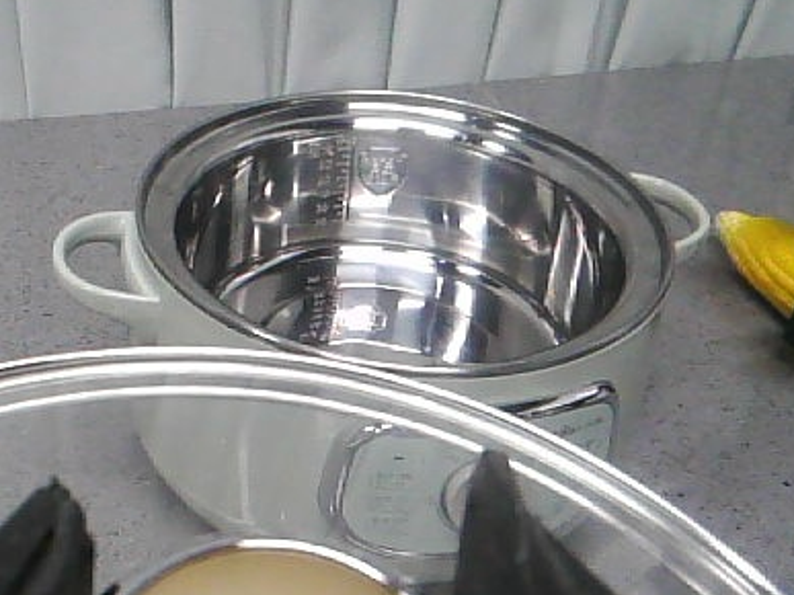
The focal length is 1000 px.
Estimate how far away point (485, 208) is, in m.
0.530
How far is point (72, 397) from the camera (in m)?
0.200
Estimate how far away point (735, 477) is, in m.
0.518
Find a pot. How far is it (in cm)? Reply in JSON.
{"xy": [427, 239], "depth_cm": 54.2}
